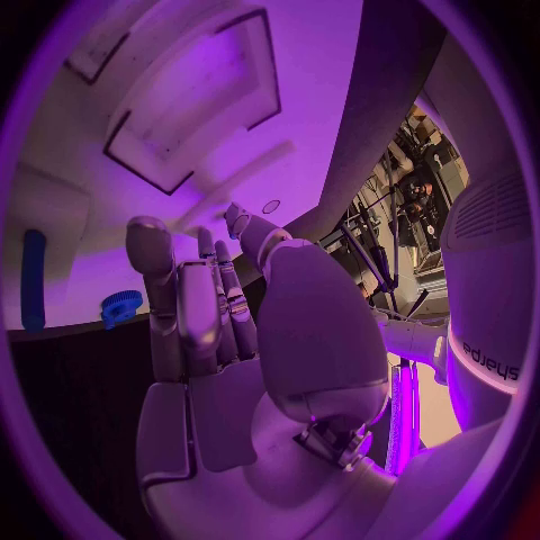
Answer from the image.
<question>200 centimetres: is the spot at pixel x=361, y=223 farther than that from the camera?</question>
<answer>No</answer>
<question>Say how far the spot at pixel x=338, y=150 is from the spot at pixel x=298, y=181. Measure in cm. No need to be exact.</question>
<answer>Approx. 6 centimetres</answer>
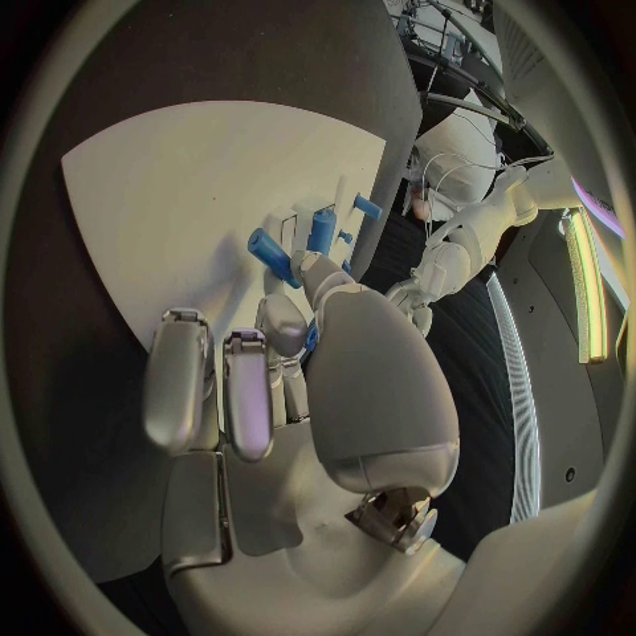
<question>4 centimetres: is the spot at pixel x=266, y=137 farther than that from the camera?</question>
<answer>Yes</answer>
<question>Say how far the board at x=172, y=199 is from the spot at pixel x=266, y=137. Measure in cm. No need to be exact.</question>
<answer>Approx. 6 centimetres</answer>
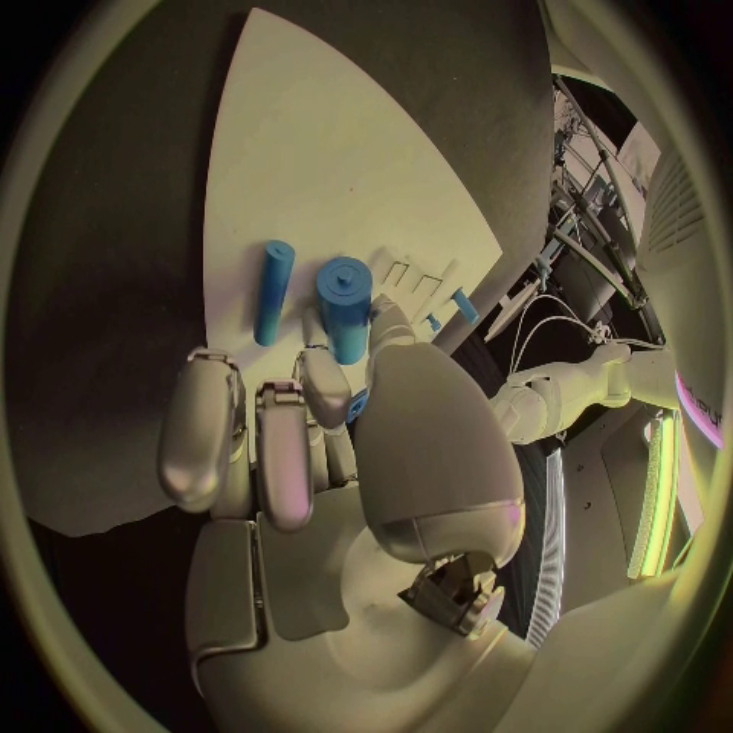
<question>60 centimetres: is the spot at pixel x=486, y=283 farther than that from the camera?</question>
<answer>No</answer>
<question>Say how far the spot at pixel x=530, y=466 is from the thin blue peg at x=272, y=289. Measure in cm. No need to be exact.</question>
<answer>Approx. 268 centimetres</answer>
